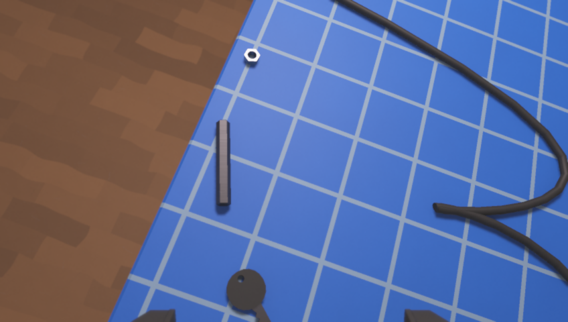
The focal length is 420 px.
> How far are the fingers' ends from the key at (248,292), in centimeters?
10.8 cm.
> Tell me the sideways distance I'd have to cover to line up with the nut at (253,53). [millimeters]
Left 26 mm.
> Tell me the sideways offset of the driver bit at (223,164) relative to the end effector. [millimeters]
Left 41 mm.
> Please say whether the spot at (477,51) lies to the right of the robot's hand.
Yes.
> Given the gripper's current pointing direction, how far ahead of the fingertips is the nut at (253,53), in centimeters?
18.5 cm.
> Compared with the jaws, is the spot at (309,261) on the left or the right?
Right.
